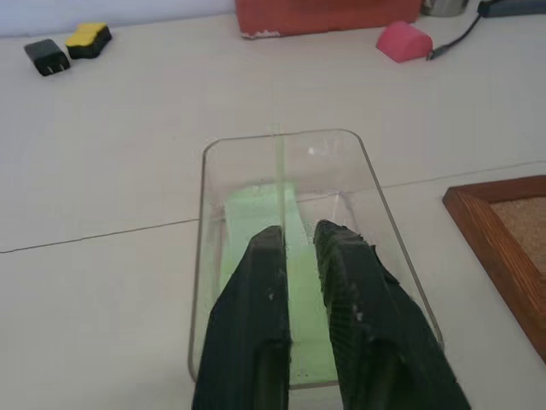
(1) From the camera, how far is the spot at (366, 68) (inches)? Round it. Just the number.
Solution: 15
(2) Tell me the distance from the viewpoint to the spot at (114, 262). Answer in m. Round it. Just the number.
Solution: 0.22
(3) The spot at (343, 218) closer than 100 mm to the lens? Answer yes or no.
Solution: No
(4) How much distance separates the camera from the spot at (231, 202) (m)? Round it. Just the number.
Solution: 0.24
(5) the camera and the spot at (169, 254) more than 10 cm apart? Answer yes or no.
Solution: Yes
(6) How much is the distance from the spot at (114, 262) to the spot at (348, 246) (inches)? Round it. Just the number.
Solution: 8
